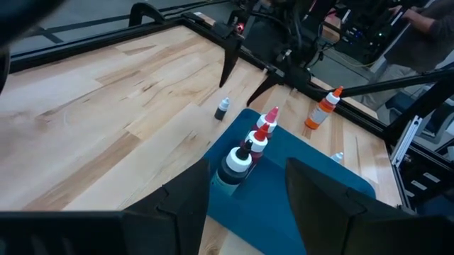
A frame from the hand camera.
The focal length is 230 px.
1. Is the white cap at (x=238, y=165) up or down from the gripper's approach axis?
down
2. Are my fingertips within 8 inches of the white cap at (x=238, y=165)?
yes
